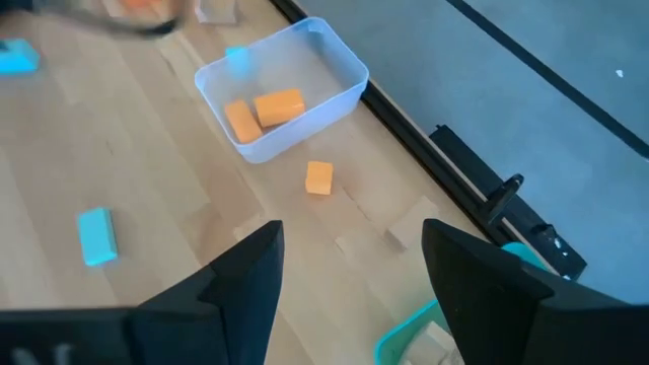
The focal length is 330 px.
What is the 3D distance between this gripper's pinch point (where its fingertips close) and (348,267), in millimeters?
283

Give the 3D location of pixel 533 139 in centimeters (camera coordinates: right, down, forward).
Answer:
(87.1, -17.9, 136.3)

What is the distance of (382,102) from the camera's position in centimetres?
44.7

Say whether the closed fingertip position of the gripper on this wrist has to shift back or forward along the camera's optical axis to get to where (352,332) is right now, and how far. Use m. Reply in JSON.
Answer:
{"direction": "forward", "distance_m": 0.245}

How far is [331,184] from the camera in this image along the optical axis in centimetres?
41.8

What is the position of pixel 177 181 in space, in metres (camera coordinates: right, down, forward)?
(-0.187, -0.001, 0.419)

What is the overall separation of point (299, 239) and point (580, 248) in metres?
1.264

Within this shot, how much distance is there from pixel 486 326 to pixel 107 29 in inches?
25.16

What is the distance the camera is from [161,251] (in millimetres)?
385

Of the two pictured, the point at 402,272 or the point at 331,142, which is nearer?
the point at 402,272

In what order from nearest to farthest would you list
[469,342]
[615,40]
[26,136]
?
[469,342] → [26,136] → [615,40]

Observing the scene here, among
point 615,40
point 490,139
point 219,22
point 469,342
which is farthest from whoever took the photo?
point 615,40

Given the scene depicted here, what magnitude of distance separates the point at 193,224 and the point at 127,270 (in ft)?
0.286

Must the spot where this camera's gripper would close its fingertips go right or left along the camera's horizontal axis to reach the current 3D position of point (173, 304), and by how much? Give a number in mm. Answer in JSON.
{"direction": "left", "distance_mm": 37}

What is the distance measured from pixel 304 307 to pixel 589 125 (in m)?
1.593

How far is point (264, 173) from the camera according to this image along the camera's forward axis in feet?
1.391

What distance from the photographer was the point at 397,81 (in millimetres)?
1469

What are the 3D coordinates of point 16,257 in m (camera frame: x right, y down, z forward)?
(-0.357, 0.086, 0.379)

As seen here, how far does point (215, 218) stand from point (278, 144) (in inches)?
4.65

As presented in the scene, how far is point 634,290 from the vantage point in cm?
114.3

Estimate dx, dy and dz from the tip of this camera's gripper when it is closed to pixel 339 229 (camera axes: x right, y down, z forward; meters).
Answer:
(0.007, 0.038, 0.288)

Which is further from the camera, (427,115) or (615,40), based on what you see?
(615,40)

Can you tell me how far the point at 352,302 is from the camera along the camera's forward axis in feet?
1.199

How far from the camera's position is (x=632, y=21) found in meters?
1.621

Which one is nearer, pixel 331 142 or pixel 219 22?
pixel 331 142

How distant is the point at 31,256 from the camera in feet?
1.246

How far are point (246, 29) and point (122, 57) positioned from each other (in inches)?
7.54
